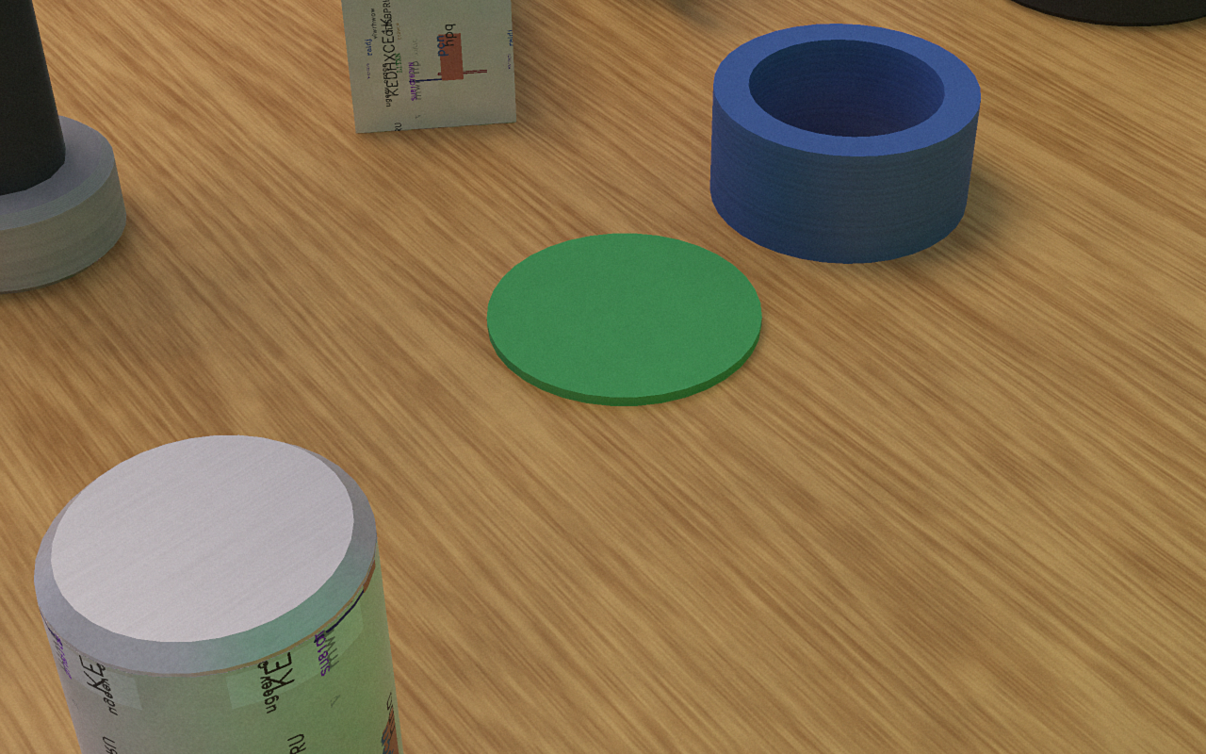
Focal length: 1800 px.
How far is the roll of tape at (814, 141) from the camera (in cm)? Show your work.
Actual size ≈ 10.0 cm
Endpoints: (712, 135), (972, 151)
Size in pixels = √((972 - 712)² + (151 - 135)²) = 260 px
Distance = focal length × actual size / size in pixels = 1800 × 10.0 / 260 = 69.2 cm
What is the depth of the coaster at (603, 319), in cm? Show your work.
Actual size ≈ 10.0 cm
Endpoints: (487, 319), (761, 319)
Size in pixels = 761 - 487 = 274 px
Distance = focal length × actual size / size in pixels = 1800 × 10.0 / 274 = 65.7 cm
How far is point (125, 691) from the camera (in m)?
0.33
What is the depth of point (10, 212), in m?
0.66
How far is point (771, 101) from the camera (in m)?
0.74
